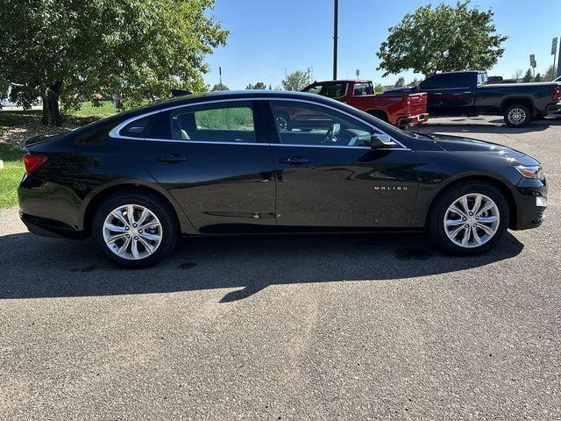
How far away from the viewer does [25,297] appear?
11.6ft

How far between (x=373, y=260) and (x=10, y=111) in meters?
24.2

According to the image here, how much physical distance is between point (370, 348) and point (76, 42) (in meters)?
12.1

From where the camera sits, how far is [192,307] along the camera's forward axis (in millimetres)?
3346

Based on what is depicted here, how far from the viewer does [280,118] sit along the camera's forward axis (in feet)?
13.5

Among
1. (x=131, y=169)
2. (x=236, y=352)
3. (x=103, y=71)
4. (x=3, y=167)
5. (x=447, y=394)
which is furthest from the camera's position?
(x=103, y=71)

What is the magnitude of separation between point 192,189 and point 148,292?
98 centimetres

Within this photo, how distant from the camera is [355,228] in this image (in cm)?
414

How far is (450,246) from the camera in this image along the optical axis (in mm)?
4156

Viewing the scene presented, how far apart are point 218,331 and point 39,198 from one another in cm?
229

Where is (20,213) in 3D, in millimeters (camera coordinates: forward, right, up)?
(4223, -2518, -30)

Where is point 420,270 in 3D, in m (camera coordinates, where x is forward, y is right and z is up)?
(3.93, 1.26, -0.54)

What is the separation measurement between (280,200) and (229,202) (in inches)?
18.4

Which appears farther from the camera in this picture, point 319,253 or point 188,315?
point 319,253

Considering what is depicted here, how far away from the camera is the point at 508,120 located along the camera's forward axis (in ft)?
50.7

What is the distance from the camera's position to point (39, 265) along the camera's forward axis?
423cm

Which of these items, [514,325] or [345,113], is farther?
[345,113]

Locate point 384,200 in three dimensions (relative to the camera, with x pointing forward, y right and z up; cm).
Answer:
(407, 97, 9)

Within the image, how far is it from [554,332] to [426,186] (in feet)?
5.35

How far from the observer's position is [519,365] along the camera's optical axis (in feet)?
8.41

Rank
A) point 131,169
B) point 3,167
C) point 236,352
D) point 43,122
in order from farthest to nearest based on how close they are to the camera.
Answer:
point 43,122
point 3,167
point 131,169
point 236,352

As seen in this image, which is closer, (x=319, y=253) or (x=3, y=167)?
(x=319, y=253)

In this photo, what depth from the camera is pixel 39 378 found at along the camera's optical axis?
2537mm
